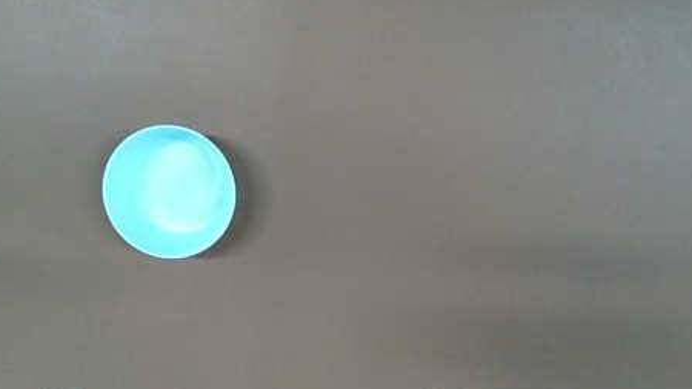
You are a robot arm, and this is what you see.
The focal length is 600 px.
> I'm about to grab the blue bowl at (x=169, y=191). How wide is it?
around 122 mm
